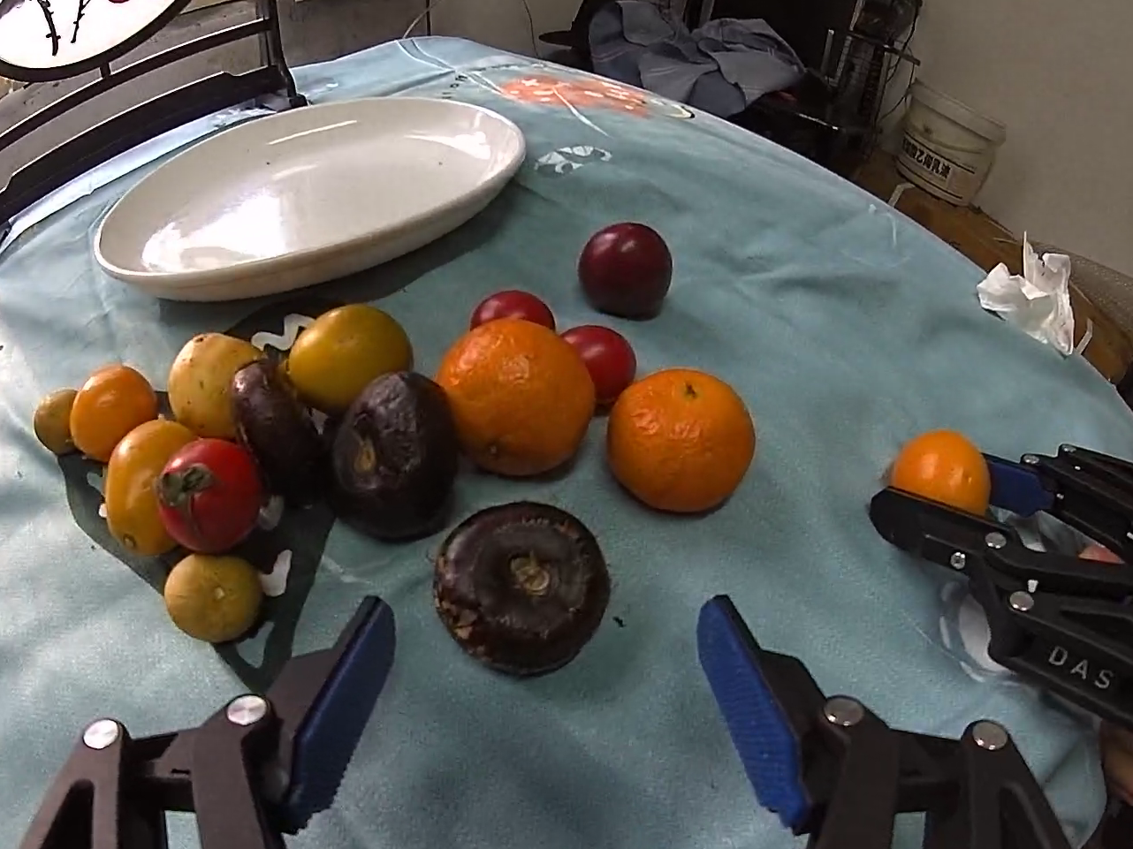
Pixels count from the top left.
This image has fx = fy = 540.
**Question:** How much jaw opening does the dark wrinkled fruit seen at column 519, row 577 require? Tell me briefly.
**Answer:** Looks like 4.3 cm.

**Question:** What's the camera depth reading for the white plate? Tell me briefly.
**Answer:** About 27.6 cm from the camera.

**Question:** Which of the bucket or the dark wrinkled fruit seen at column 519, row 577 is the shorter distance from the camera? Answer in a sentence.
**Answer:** I'd say the dark wrinkled fruit.

